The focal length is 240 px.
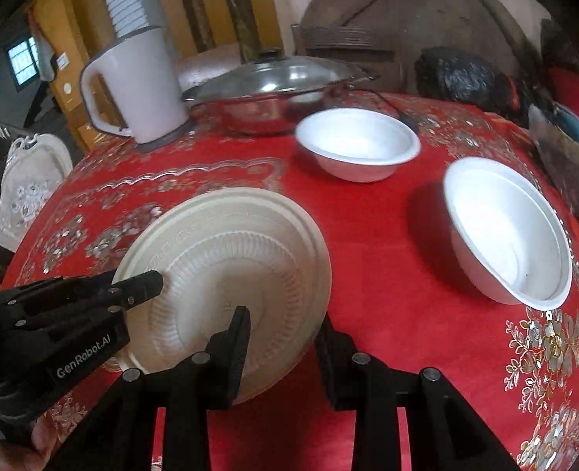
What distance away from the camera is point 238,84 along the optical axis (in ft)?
1.240

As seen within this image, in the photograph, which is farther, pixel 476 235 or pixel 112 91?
pixel 112 91

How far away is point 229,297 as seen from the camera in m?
0.166

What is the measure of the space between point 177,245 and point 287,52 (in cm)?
91.7

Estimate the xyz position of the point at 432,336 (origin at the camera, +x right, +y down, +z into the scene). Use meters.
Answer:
(0.104, 0.070, 0.138)

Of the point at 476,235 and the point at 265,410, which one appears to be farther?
the point at 476,235

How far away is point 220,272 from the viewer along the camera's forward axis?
0.178 meters

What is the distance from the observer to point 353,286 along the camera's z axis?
6.81 inches

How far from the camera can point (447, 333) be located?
13.7 cm

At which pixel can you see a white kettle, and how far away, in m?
[140,89], 0.305 m

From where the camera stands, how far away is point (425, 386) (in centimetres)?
6.0

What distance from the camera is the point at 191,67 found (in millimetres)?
729

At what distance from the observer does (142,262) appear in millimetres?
155

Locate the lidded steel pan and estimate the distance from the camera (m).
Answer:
[272, 92], 0.246 m

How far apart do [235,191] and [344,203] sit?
0.354ft

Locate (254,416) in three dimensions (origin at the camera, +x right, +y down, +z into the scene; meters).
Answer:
(-0.022, 0.117, 0.122)

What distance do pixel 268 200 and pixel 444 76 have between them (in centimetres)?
63.0

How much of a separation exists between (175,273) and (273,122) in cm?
23.3

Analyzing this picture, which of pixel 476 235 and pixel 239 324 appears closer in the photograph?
pixel 239 324
